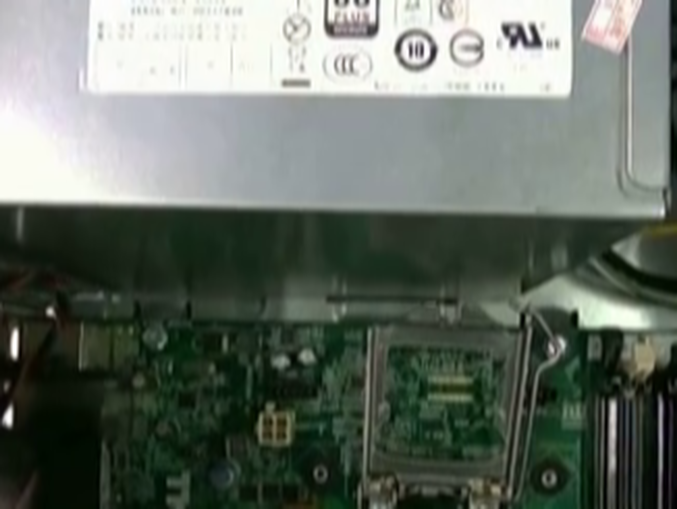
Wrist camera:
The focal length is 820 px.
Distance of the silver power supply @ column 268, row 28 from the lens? Around 13.7 centimetres.
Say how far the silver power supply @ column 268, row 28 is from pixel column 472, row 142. Around 3.8 centimetres.
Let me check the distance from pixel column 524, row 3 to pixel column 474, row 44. Around 1.1 centimetres.
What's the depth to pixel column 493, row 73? Around 13.5 centimetres.
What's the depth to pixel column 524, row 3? Around 13.6 centimetres.
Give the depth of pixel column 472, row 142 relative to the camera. Around 13.4 centimetres.
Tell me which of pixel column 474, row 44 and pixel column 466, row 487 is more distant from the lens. Pixel column 466, row 487.
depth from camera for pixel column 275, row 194 Around 13.4 centimetres.
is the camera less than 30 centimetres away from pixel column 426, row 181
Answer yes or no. Yes.
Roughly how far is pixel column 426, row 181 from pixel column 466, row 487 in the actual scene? Around 15.2 centimetres.
